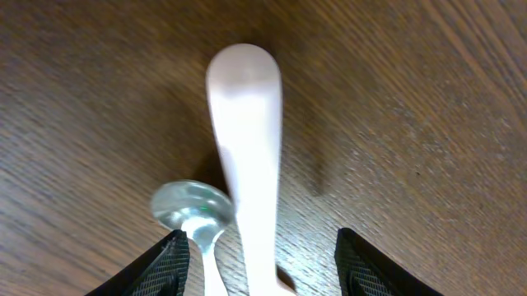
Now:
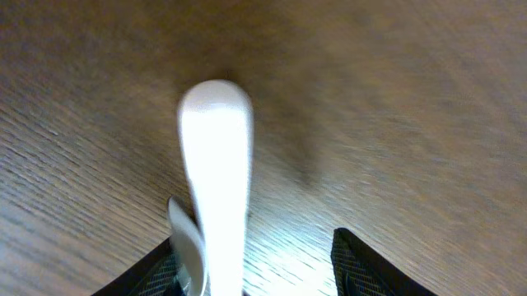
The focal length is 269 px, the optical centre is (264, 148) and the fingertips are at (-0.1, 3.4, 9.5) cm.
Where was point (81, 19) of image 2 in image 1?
out of view
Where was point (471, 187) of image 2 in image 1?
[467, 183]
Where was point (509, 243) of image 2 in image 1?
[505, 247]
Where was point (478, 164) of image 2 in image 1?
[476, 158]
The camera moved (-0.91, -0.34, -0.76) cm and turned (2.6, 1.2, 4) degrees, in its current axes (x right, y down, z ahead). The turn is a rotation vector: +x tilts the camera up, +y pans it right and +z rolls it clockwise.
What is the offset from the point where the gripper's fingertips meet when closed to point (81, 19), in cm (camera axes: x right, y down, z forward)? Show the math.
In image 1: out of view, so can't triangulate
Estimated depth ≈ 7.8 cm
Right of the camera = (x − centre x) × depth / focal length = (81 − 264) × 7.8 / 269 = -5.3 cm
Down from the camera = (y − centre y) × depth / focal length = (19 − 148) × 7.8 / 269 = -3.7 cm
From the fingertips = (right, down, depth) − fingertips = (-5.3, -3.7, 7.8) − (-0.1, 3.4, 9.5) = (-5.2, -7.1, -1.7) cm
Between the fingers? no
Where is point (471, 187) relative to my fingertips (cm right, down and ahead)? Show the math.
In image 1: (467, 183)
Lens distortion: small
Corrected for the turn = (467, 183) rotated by (-2.6, -1.2, -4) degrees = (462, 181)
Shift in x = 462 − 471 = -9 px, too small to triangulate
Estimated depth ≈ 12.3 cm
Right of the camera = (x − centre x) × depth / focal length = (471 − 264) × 12.3 / 269 = 9.5 cm
Down from the camera = (y − centre y) × depth / focal length = (187 − 148) × 12.3 / 269 = 1.8 cm
From the fingertips = (right, down, depth) − fingertips = (9.5, 1.8, 12.3) − (-0.1, 3.4, 9.5) = (9.6, -1.6, 2.8) cm
Between the fingers? no
